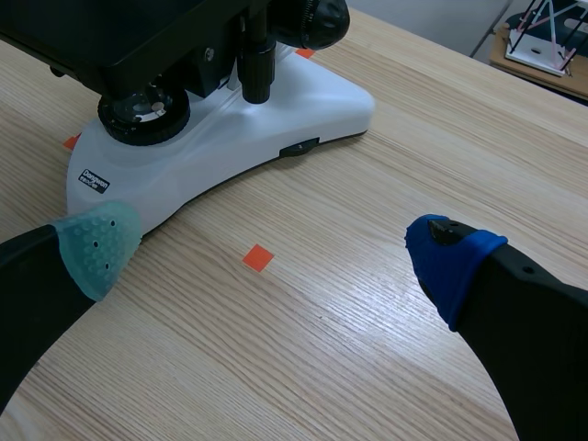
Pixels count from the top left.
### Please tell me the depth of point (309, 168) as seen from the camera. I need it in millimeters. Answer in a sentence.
Measured from the camera, point (309, 168) is 351 mm away.

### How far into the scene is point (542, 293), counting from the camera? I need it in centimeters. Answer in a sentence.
Point (542, 293) sits 6.8 cm from the camera.

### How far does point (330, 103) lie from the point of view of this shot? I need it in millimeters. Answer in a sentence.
The range from the camera to point (330, 103) is 328 mm.

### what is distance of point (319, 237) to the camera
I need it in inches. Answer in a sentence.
From the lens, point (319, 237) is about 12.4 in away.

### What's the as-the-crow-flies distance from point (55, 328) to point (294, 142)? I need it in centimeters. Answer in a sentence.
A straight line from point (55, 328) to point (294, 142) would be 26.5 cm long.

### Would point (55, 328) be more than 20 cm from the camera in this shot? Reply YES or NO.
NO.

